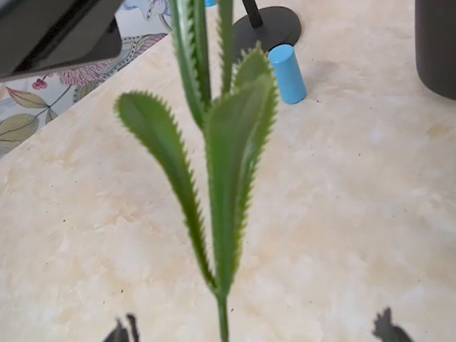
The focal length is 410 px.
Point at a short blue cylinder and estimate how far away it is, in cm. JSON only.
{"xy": [282, 58], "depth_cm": 43.2}
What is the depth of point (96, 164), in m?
0.518
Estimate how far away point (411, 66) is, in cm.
44.2
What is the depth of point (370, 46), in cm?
48.8
